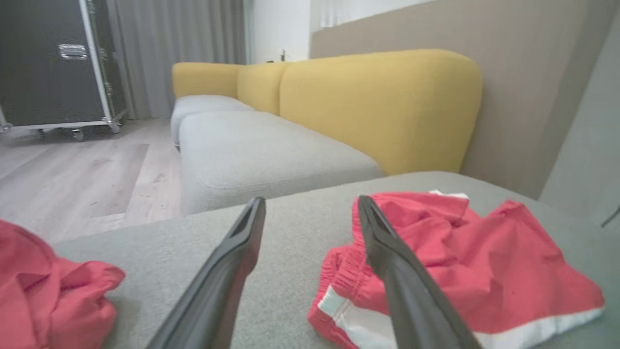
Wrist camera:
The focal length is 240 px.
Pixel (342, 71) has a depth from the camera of 965 millimeters.
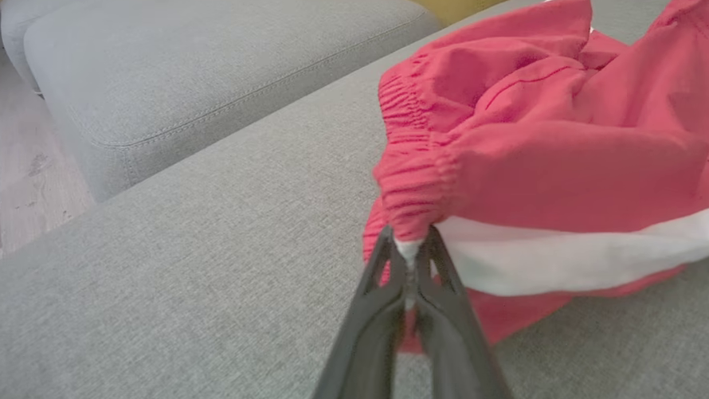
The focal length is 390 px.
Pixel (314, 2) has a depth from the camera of 672 millimeters.
